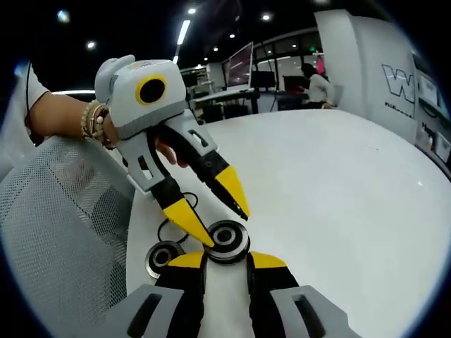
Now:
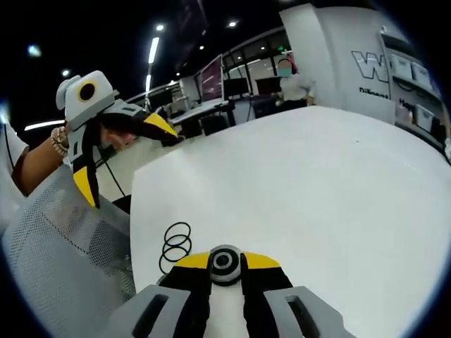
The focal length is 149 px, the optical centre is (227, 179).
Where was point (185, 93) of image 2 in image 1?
[211, 78]
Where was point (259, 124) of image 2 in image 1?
[283, 117]
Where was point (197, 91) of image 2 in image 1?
[223, 78]
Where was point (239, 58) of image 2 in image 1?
[270, 52]
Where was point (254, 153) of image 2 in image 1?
[274, 140]
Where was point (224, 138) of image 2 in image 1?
[245, 123]
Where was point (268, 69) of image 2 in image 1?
[297, 67]
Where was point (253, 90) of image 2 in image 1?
[279, 85]
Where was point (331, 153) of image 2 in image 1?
[350, 155]
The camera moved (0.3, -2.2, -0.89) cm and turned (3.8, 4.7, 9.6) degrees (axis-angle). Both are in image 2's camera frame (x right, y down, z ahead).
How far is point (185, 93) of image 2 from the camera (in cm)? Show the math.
Same point in image 1: (211, 78)
Lens distortion: too large to triangulate
Estimated depth: about 439.7 cm
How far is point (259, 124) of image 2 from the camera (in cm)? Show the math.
Same point in image 1: (283, 117)
Lens distortion: too large to triangulate
Estimated depth: about 58.3 cm
